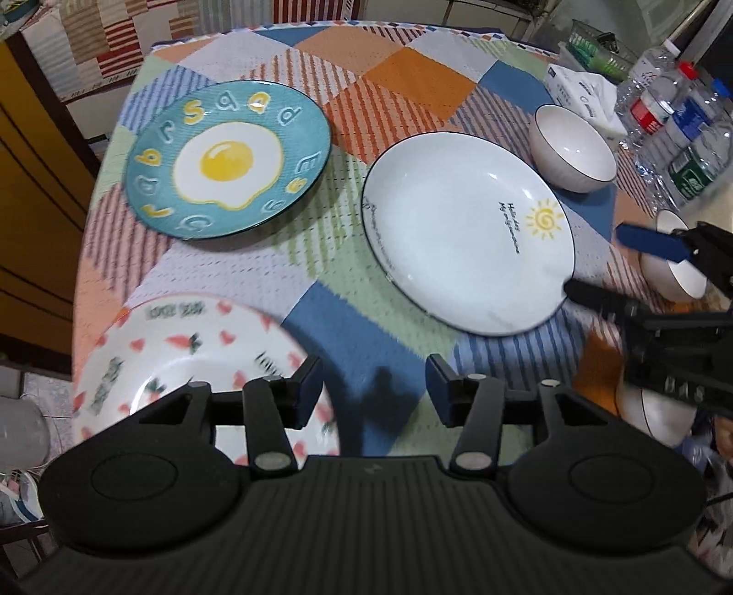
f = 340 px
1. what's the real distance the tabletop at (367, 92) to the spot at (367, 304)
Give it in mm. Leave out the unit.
262
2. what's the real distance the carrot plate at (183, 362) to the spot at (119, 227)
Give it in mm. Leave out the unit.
154
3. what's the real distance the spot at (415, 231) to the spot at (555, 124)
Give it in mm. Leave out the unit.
246
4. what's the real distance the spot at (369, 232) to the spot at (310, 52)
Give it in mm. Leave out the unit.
314
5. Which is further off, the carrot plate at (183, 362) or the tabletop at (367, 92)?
tabletop
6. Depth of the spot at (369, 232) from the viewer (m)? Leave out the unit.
0.253
